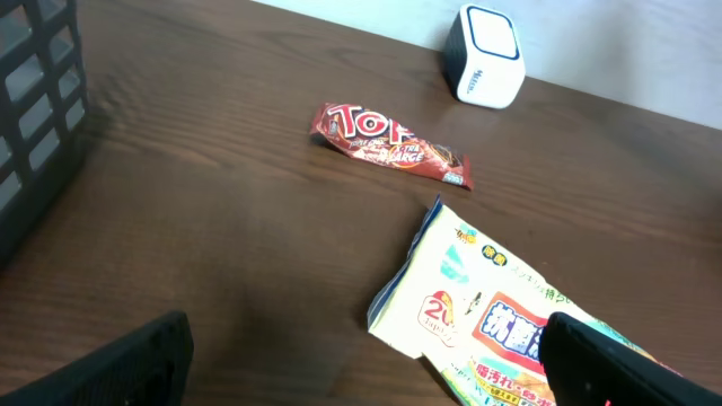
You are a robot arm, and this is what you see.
[INFO] the snack bag at pixel (459, 311) sideways correction: Right 6.1 centimeters
[INFO] the snack bag at pixel (459, 311) distance from lens: 22.9 centimeters
